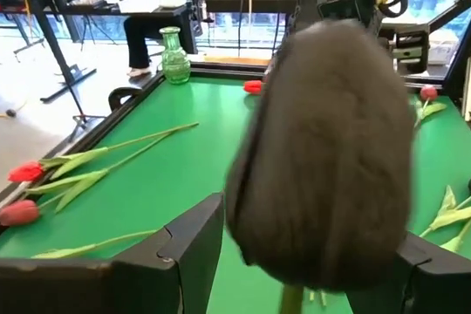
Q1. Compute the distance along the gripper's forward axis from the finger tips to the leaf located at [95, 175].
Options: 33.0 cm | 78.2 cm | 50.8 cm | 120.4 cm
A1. 33.0 cm

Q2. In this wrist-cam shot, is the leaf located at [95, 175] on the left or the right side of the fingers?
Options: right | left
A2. left

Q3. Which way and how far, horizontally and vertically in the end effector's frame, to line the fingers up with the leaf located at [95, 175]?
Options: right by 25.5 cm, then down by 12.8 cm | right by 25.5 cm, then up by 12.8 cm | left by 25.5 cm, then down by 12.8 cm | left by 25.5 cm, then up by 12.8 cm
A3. left by 25.5 cm, then down by 12.8 cm

